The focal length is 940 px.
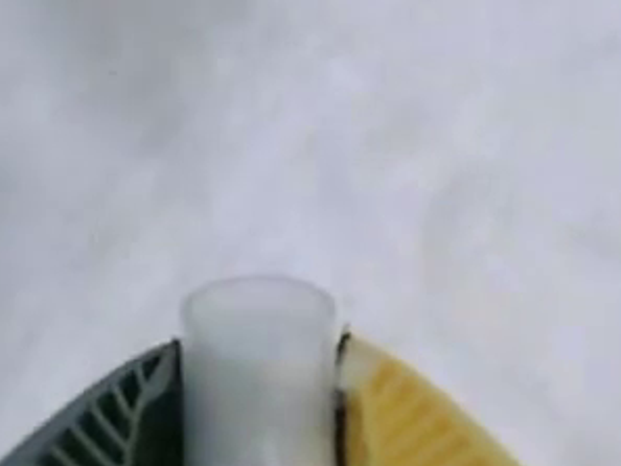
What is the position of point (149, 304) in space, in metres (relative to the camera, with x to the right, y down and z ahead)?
(-0.030, 0.013, 0.177)

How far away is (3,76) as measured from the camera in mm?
160

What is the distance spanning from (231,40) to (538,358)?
0.286 feet

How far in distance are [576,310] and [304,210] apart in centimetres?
5.8

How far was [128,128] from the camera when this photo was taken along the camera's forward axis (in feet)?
0.544

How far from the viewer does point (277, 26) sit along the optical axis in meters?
0.162

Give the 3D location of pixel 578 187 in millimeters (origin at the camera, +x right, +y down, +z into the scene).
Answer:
(50, -9, 178)

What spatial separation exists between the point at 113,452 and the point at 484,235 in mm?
93

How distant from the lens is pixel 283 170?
6.74 inches

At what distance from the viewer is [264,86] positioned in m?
0.166

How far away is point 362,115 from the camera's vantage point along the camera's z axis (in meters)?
0.169

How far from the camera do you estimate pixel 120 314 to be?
0.582 feet

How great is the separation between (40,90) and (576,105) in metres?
0.095

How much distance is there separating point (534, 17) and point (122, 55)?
0.072m

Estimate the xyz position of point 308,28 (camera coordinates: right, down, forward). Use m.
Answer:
(0.000, -0.035, 0.163)

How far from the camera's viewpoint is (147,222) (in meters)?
0.172

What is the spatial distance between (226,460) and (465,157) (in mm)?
78

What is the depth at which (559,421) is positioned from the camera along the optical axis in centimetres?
19.5
